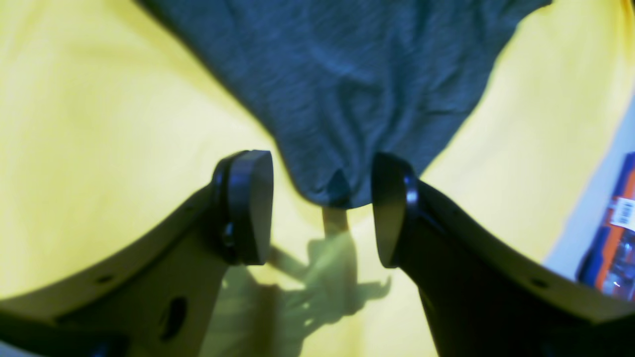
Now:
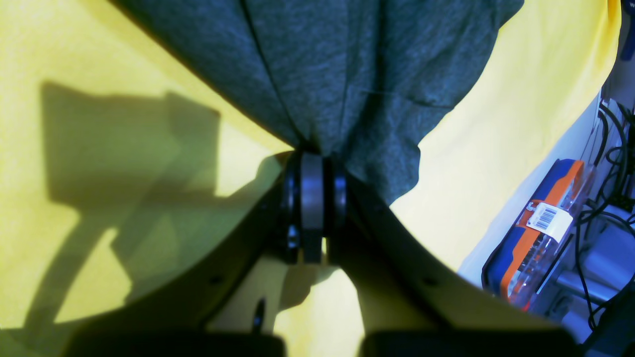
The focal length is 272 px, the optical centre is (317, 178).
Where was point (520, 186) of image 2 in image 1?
[588, 182]
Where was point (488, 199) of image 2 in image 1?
[548, 194]
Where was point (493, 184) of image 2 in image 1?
[549, 178]
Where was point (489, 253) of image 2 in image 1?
[575, 256]
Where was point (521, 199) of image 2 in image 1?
[597, 197]
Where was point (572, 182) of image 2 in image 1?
out of view
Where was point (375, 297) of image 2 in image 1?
on the gripper
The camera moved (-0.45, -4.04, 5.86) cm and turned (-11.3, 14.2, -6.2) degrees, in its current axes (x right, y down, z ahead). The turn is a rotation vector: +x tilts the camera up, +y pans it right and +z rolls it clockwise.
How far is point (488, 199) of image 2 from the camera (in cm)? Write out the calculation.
Match in image 1: (548, 194)
Lens distortion: small
Without the rotation = (548, 194) rotated by (11.3, -14.2, 6.2) degrees = (451, 160)
Disparity in y = 160 - 199 = -39 px
Pixels from centre = 160 - 178 = -18 px
Depth = (focal length · move down - pixels from centre · move ahead) / disparity = (272 · (-4.04) - (-18) · 5.86) / (-39) = (-1098.88 - (-105.48)) / (-39) = -993.4 / (-39) = 25.5 cm
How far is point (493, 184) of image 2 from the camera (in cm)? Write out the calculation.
Match in image 1: (549, 178)
Lens distortion: small
Without the rotation = (549, 178) rotated by (11.3, -14.2, 6.2) degrees = (454, 146)
Disparity in x = 454 - 493 = -39 px
Pixels from centre = 454 - 317 = 137 px
Depth = (focal length · move right - pixels from centre · move ahead) / disparity = (272 · (-0.45) - 137 · 5.86) / (-39) = (-122.4 - 802.82) / (-39) = -925.22 / (-39) = 23.7 cm
